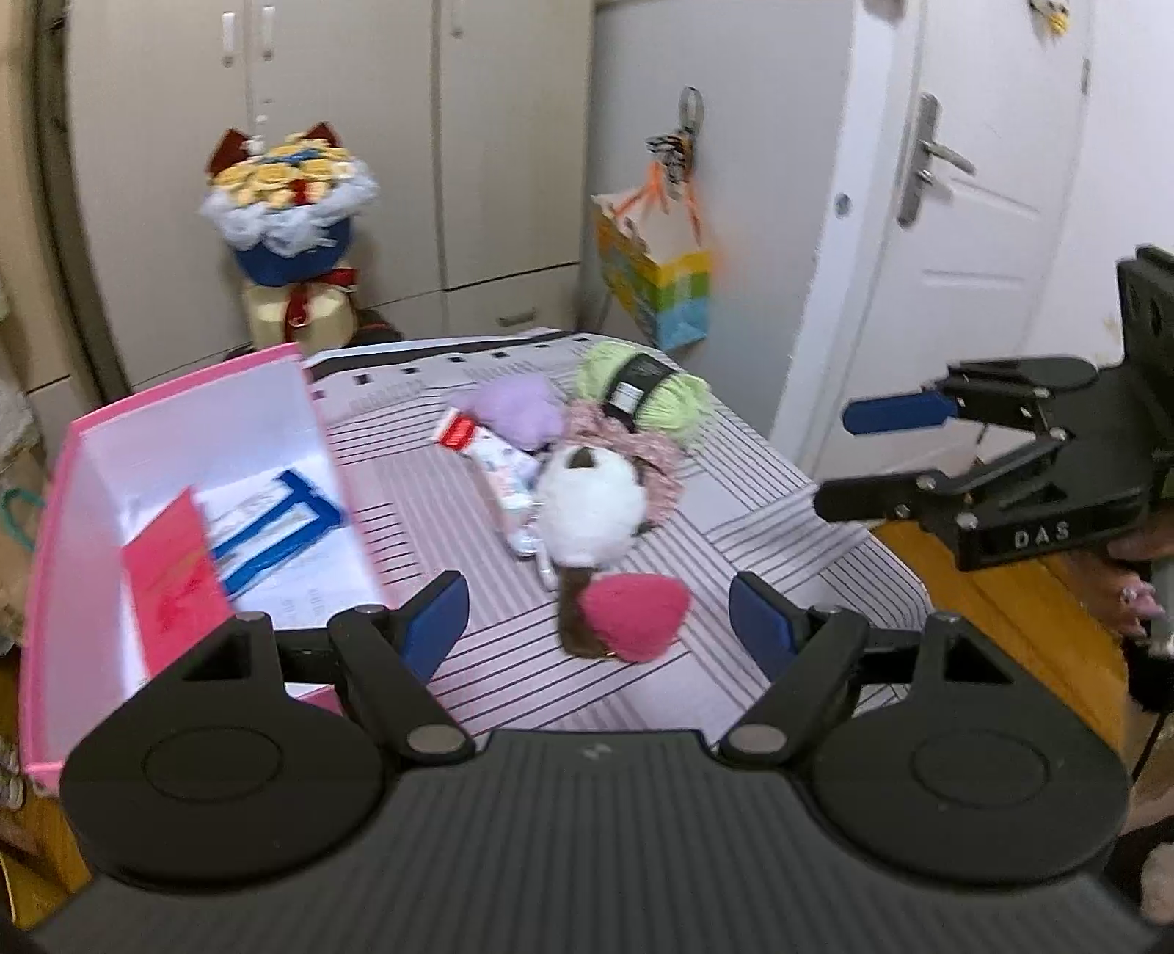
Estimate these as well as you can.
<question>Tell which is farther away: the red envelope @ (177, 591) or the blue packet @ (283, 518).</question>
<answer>The blue packet.</answer>
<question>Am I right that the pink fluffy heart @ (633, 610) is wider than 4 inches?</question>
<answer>No.</answer>
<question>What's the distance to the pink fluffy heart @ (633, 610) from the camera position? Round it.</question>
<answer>31 centimetres.</answer>
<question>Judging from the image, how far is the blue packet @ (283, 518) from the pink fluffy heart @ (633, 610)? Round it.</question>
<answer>25 centimetres.</answer>
